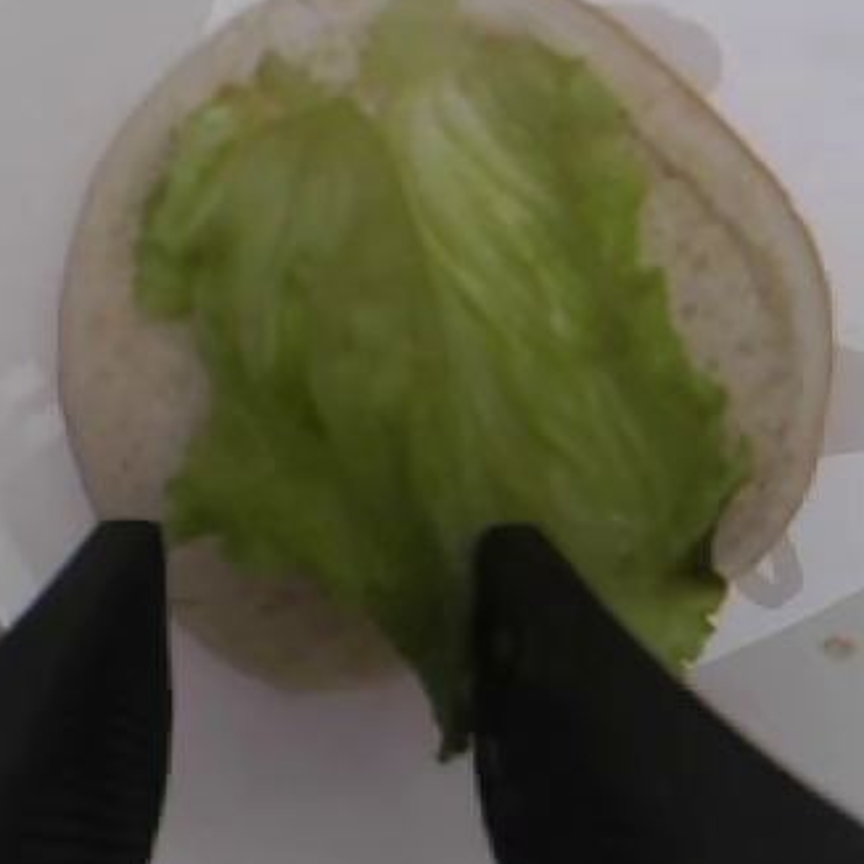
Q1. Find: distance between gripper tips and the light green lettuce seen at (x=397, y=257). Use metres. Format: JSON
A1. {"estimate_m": 0.029}

